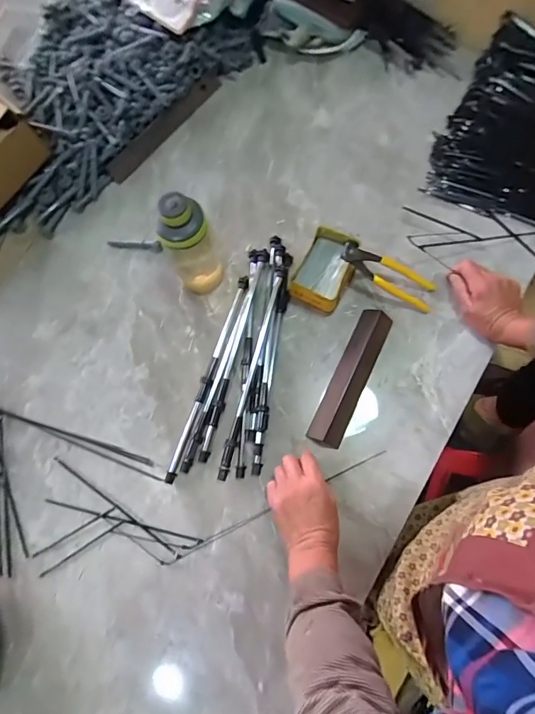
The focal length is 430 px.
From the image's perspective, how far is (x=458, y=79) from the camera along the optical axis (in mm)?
823

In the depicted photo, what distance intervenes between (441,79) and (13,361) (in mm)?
928

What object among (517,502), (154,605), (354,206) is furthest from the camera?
(354,206)

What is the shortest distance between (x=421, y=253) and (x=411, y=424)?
0.268m

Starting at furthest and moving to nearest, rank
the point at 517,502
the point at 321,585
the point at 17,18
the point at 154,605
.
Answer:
the point at 17,18 > the point at 154,605 > the point at 321,585 > the point at 517,502

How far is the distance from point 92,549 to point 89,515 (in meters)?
0.045

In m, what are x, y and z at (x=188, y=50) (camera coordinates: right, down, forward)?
(-0.136, -0.529, 0.736)

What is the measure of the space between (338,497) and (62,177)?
68.8cm

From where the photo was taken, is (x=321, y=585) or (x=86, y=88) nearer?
(x=321, y=585)

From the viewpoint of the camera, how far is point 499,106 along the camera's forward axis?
28.28 inches

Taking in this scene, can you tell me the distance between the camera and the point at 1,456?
2.075 ft

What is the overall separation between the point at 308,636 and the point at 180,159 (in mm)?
729

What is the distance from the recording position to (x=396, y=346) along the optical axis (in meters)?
0.659

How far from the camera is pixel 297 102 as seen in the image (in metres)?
0.800

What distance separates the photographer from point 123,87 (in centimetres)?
74.3

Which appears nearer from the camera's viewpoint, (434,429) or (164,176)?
(434,429)

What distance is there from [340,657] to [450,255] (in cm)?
59.8

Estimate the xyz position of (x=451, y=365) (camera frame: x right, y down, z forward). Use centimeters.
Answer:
(27.9, 1.2, 64.8)

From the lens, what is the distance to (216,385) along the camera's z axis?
0.640m

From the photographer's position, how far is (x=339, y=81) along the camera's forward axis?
32.61 inches

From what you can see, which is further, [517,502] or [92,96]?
[92,96]

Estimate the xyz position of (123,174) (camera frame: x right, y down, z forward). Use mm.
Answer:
(-262, -333, 779)

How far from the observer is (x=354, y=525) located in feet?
1.953
